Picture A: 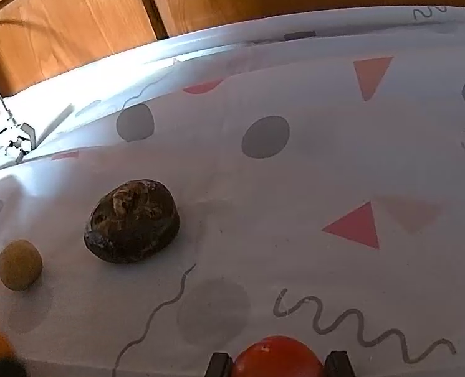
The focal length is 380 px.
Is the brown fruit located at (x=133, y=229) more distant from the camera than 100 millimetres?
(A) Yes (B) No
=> A
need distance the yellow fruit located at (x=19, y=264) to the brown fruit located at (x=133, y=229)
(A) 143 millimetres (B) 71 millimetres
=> B
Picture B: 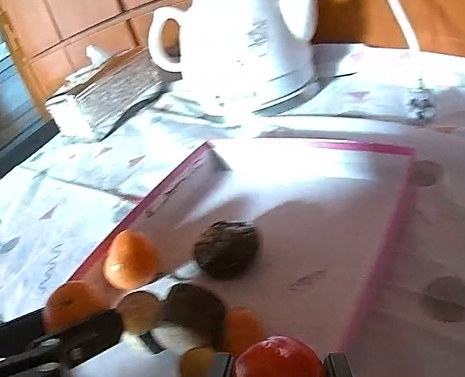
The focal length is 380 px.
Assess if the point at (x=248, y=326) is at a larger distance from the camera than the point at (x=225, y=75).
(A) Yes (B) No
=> B
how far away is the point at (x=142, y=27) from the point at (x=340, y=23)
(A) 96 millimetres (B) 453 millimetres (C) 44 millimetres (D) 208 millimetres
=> B
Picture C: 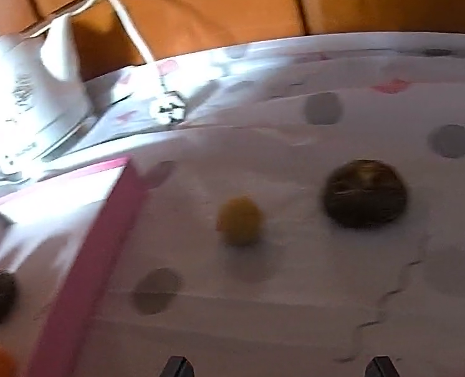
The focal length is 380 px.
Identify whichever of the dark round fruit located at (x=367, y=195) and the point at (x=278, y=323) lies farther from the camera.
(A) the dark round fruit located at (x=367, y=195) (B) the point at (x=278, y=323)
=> A
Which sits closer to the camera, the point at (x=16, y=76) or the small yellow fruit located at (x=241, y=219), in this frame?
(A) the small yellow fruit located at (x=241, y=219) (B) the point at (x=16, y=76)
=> A
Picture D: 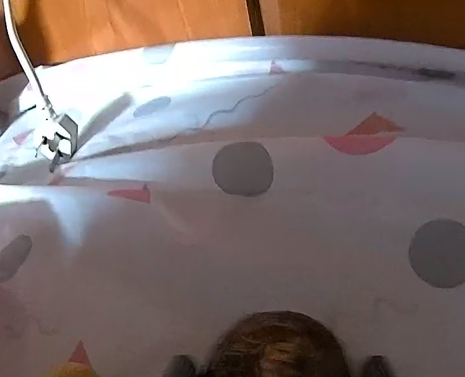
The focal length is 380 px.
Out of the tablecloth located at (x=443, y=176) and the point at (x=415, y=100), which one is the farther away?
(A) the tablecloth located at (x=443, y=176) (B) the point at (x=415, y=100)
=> B
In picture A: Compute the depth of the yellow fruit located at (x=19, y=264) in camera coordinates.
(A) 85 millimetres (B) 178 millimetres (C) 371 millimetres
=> B
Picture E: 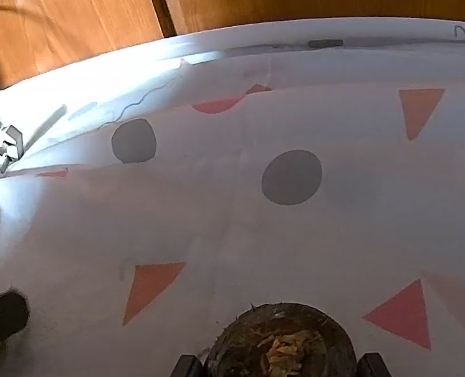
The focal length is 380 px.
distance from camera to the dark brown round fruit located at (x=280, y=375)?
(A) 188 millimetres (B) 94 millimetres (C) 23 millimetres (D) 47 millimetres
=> B
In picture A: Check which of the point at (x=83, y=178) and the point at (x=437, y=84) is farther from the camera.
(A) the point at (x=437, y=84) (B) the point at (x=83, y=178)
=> B
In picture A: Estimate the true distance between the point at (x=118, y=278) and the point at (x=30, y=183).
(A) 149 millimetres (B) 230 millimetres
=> A
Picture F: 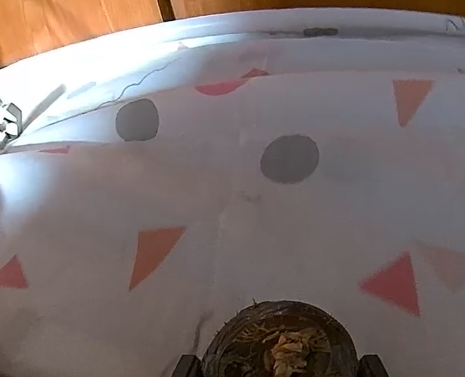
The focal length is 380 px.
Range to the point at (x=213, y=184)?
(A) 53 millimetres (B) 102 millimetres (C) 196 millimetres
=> C
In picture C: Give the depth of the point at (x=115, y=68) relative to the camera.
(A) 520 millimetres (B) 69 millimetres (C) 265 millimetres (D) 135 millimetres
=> A
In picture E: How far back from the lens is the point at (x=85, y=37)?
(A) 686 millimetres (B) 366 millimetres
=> B
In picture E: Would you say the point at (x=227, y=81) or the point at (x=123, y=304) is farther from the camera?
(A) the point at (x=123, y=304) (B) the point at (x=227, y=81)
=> B
